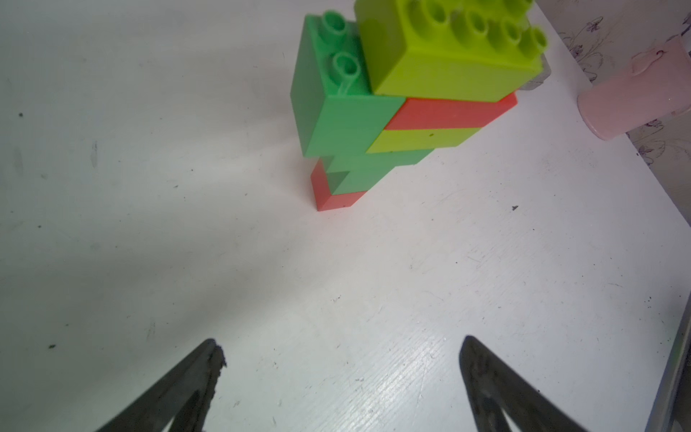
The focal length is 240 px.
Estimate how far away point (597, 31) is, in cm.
49.7
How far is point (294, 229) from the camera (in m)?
0.198
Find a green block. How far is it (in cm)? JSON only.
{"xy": [461, 50], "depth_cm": 7.3}
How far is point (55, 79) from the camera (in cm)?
17.1
